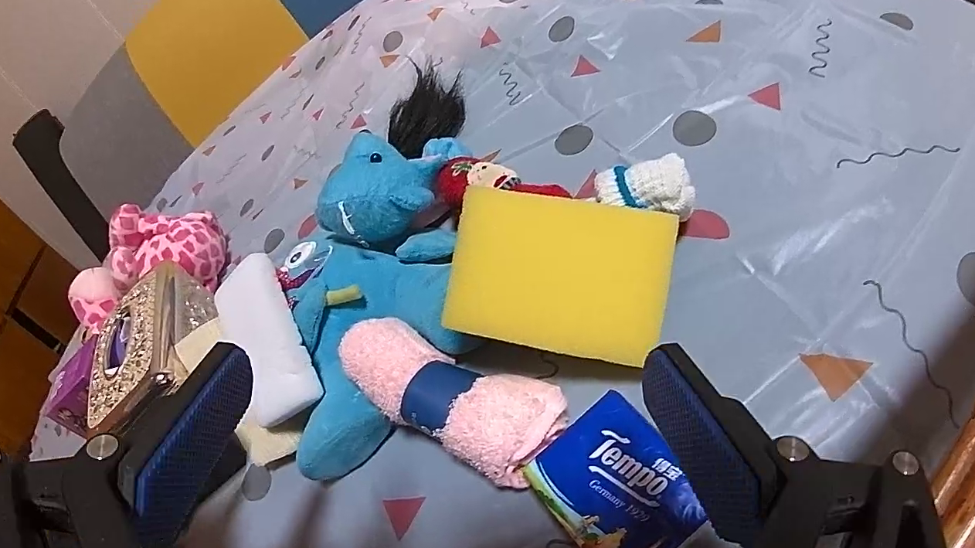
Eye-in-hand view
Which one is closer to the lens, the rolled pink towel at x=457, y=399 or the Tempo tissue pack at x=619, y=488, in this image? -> Tempo tissue pack
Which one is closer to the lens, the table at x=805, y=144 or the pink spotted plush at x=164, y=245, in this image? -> table
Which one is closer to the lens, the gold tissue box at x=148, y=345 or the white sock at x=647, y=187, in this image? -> white sock
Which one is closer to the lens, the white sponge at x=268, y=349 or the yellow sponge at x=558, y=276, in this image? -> yellow sponge
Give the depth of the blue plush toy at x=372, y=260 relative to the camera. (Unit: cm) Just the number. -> 29.1
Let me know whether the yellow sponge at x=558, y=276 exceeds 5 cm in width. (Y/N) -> Y
